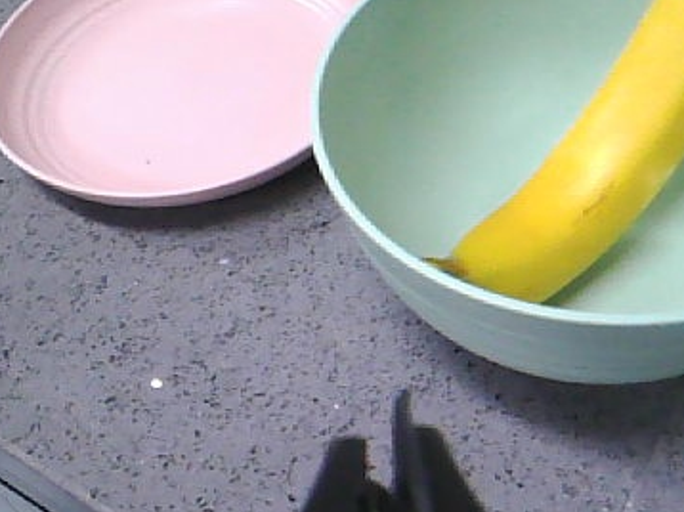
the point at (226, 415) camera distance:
36.0 cm
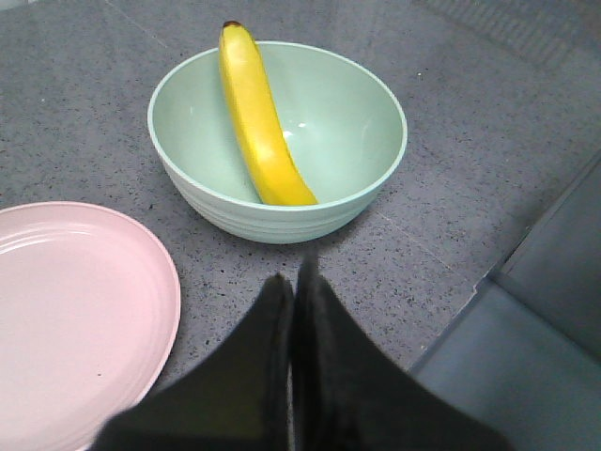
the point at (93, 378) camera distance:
30.2 cm
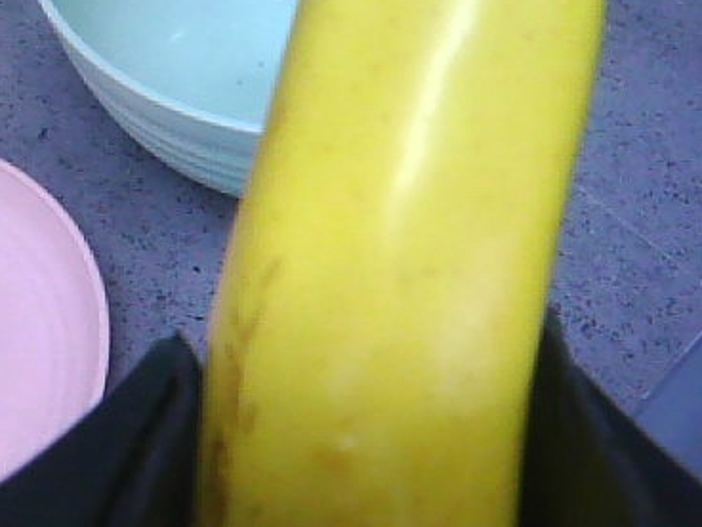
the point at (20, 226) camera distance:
34.7 cm
